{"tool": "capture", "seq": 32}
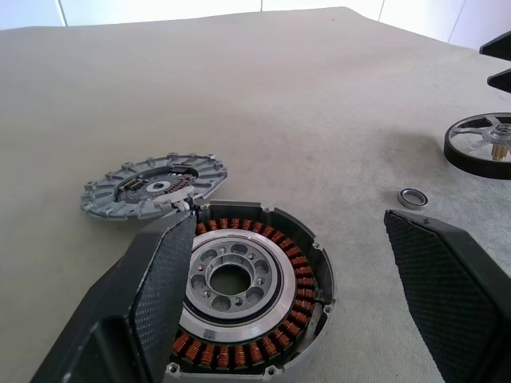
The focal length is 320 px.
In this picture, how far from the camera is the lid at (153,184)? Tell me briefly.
Depth: 19.1 cm.
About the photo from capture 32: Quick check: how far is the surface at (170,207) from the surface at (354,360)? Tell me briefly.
Straight line: 10.8 cm.
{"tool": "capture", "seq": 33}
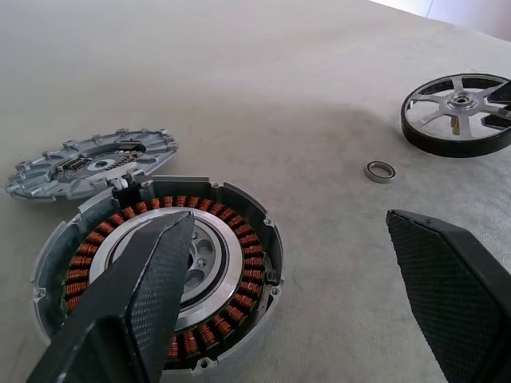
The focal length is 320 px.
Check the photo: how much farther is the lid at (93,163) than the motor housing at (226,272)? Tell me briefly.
Close to 5.6 cm.
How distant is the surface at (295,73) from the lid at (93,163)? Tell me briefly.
Somewhere around 22.9 cm.
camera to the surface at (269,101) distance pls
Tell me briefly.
It's about 27.5 cm away.
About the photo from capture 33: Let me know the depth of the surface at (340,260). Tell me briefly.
Estimated at 15.3 cm.
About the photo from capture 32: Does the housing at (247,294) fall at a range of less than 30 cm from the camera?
Yes.
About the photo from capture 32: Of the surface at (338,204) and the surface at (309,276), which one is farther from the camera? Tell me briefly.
The surface at (338,204) sits farther back.
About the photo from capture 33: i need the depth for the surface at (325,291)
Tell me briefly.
About 14.0 cm from the camera.
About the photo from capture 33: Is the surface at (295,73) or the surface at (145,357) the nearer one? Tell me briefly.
The surface at (145,357).
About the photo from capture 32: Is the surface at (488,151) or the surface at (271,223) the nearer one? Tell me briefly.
The surface at (271,223) is nearer.
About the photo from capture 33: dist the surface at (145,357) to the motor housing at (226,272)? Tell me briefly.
My estimate is 5.5 cm.
